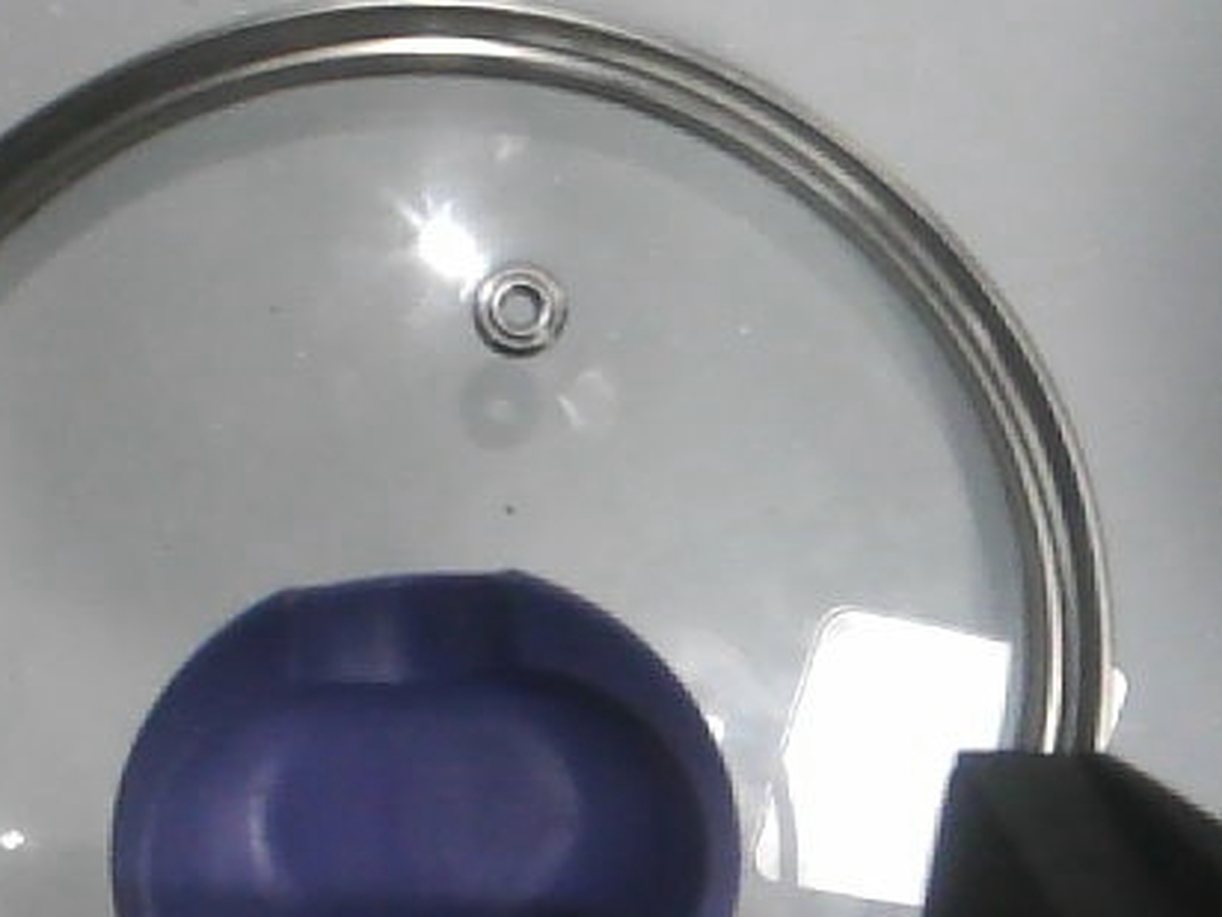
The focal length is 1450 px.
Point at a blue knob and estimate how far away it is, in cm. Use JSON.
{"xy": [419, 879], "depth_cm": 15.0}
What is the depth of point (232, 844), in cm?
14.5
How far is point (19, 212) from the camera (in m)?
0.183
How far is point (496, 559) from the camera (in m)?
0.194
